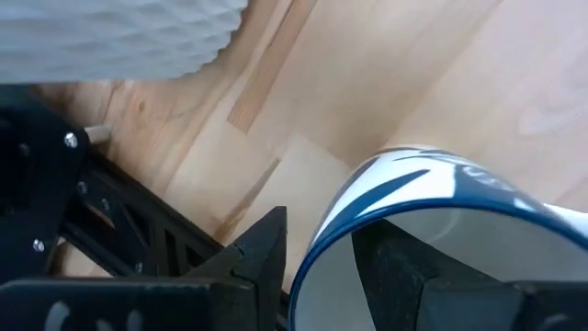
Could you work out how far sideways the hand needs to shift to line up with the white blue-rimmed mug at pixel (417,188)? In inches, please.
right: 0.9 inches

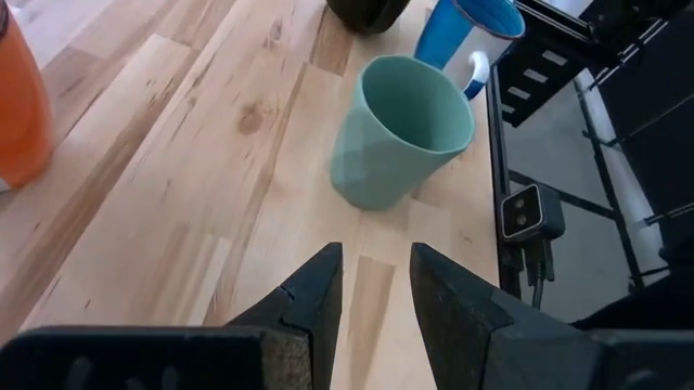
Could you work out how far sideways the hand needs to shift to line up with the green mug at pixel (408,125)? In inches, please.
right: 1.5 inches

